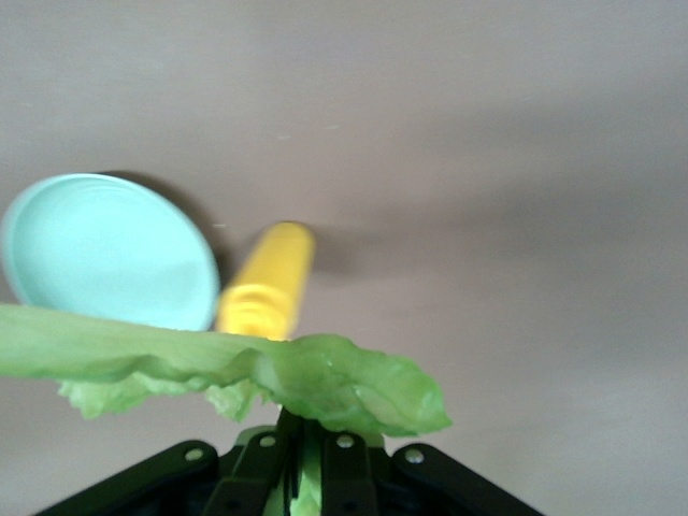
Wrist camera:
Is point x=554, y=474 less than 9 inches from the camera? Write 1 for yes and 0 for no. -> 0
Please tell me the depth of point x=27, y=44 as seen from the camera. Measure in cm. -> It's roughly 33.6 centimeters from the lens.
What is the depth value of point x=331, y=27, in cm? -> It's 32.5 centimeters away.
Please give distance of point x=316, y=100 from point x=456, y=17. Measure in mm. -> About 126 millimeters.
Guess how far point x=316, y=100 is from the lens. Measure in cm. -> 34.8 centimeters from the camera.
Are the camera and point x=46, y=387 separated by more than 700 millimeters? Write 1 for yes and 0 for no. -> 0
